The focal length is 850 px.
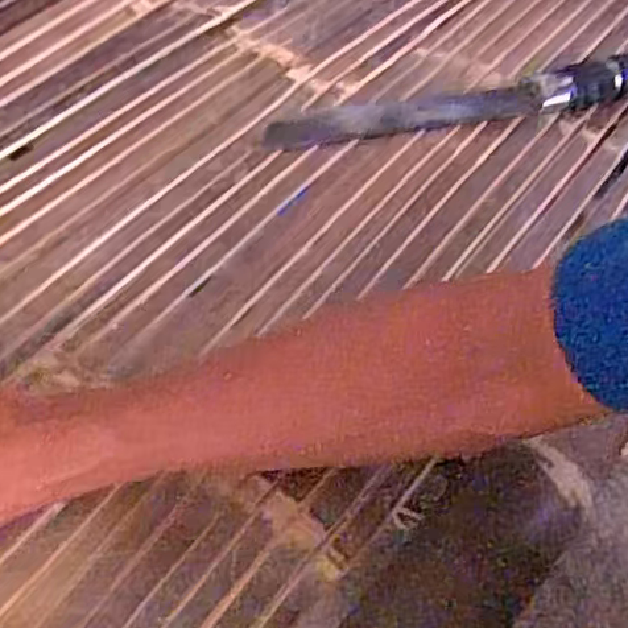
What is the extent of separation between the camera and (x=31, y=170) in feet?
1.912

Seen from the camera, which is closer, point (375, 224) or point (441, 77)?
point (375, 224)

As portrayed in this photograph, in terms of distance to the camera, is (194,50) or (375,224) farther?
(194,50)

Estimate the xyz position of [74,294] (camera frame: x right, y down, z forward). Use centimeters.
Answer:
(-14.8, -1.2, 52.1)

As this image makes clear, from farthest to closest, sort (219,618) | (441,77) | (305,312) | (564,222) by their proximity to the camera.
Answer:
(441,77) → (564,222) → (305,312) → (219,618)

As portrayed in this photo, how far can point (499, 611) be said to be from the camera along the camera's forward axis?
456mm

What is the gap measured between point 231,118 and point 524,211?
22.5 cm

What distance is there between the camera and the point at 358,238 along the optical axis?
566 mm

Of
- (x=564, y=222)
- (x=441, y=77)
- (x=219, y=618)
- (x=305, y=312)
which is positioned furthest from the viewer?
(x=441, y=77)

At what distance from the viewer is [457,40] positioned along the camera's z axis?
0.731 meters

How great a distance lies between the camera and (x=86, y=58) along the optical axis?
653mm

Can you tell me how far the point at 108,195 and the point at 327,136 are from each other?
0.552 feet

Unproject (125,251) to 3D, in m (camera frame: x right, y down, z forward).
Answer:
(-0.122, -0.041, 0.544)

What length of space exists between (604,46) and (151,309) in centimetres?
48.6

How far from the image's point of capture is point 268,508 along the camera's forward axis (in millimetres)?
438

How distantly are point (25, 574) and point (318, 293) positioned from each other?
0.772 feet

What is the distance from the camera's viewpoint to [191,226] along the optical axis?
559mm

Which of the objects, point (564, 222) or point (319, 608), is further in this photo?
point (564, 222)

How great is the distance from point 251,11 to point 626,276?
0.380 metres

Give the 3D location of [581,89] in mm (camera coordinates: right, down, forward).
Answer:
(210, -177, 664)

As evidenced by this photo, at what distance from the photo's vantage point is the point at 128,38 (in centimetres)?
67.8

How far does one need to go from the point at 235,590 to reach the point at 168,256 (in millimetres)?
222

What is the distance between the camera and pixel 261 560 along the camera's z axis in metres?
0.423
